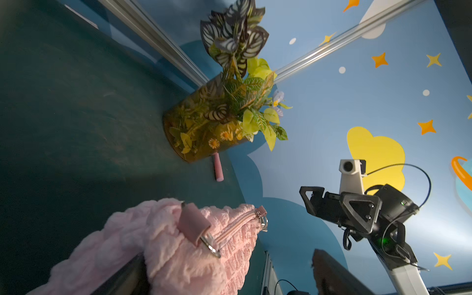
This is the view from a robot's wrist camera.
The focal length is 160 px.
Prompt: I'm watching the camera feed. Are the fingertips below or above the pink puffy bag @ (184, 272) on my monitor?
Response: Above.

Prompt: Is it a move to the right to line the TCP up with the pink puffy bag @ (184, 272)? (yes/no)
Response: No.

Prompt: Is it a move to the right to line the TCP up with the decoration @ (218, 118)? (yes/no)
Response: No.

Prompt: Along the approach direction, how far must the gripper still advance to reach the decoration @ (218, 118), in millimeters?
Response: Approx. 267mm.

